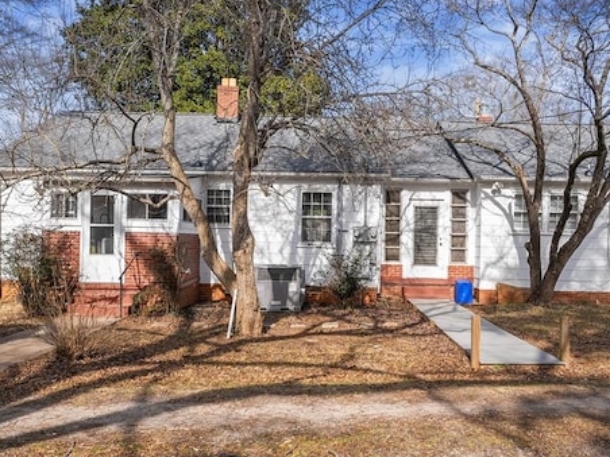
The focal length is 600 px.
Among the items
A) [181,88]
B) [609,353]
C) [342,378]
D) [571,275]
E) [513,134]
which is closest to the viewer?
[342,378]

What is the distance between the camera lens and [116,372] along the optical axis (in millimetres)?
7593

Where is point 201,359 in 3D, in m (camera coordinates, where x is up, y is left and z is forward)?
(-1.84, 1.45, 8.37)

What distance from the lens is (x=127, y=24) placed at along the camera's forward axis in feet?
30.0

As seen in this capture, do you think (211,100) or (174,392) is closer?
(174,392)

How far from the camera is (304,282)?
14.2m

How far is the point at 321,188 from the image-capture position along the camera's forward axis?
14.7 m

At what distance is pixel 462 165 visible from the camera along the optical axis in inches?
614

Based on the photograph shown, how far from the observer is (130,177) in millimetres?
10110

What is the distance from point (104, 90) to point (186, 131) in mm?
8186

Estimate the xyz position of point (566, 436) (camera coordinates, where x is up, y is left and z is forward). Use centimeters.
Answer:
(-183, -230, 518)

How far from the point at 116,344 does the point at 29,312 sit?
383 centimetres

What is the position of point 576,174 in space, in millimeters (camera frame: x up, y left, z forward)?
(1349, -6804, 14798)

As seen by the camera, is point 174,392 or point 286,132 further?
point 286,132

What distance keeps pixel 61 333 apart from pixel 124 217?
4989mm

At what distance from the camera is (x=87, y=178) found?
30.9ft

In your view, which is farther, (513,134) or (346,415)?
(513,134)

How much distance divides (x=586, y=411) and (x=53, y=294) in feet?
29.8

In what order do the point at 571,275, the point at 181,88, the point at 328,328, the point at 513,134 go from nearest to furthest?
the point at 328,328, the point at 571,275, the point at 513,134, the point at 181,88

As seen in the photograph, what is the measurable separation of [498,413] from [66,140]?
12183mm

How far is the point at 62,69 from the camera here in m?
8.94

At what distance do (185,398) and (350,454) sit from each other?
2412 mm

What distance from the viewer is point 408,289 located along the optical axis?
14960 mm
